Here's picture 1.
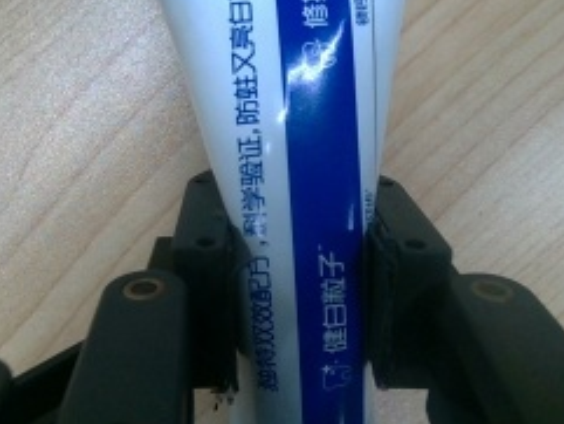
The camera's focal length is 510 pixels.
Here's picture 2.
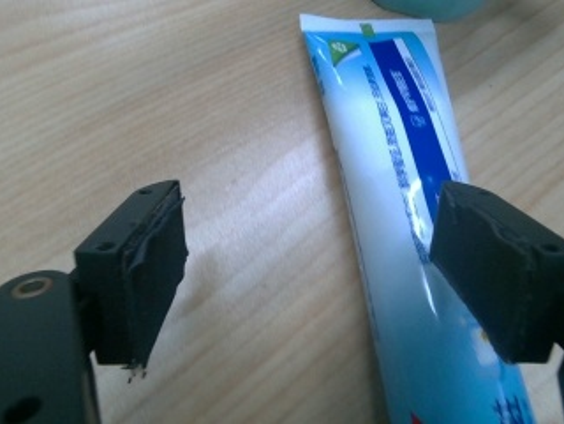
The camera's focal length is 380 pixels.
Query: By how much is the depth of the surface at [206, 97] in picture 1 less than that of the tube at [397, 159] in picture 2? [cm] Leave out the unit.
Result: 5.7
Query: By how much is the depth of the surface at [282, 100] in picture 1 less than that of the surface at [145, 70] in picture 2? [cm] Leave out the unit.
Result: 7.3
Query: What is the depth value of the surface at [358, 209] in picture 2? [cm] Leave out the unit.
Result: 13.8
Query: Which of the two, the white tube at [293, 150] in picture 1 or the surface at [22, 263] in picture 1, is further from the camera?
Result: surface at [22, 263] in picture 1
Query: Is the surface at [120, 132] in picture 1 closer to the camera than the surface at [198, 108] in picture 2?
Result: yes
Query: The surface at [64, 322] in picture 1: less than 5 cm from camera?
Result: no
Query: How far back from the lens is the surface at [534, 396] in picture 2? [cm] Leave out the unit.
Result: 12.7
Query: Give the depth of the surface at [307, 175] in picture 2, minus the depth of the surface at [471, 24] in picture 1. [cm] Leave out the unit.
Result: 3.1
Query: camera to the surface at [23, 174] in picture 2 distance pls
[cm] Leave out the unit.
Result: 13.7
